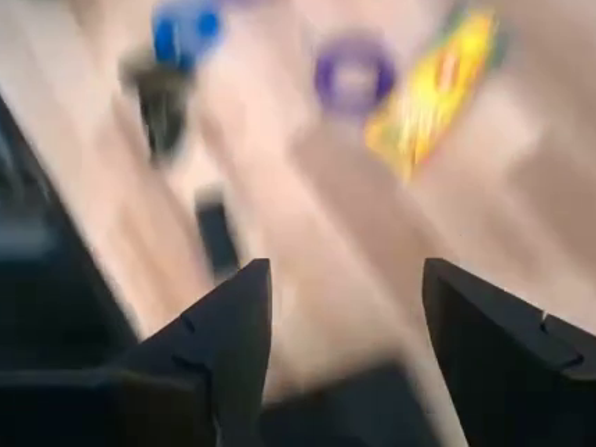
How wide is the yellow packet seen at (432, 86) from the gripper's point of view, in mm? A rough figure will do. The yellow packet seen at (432, 86) has a width of 37 mm.
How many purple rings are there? There is one purple ring.
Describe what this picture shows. It is a blurry view past a gripper's black fingers, looking at a light wooden surface with several small colourful and dark objects scattered on it.
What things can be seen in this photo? A yellow item, a purple ring, a blue object, a couple of dark objects, a wooden surface and two black gripper fingers.
